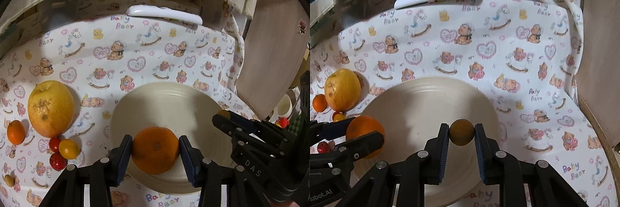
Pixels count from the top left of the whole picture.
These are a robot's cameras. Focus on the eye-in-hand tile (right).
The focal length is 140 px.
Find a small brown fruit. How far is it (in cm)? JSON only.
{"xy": [461, 132], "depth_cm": 11.2}
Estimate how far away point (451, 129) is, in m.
0.115
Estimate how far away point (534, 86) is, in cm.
23.8
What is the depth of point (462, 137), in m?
0.111
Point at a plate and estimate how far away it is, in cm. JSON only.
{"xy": [421, 111], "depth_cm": 19.9}
